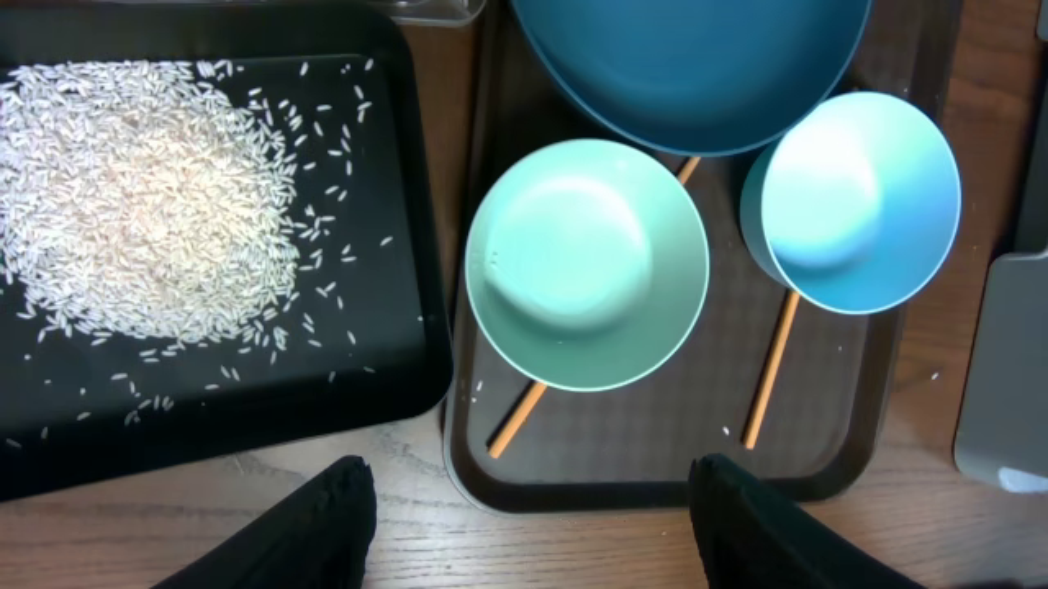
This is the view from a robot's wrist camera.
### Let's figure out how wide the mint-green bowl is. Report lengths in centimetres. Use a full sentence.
The width across the mint-green bowl works out to 12.3 centimeters.

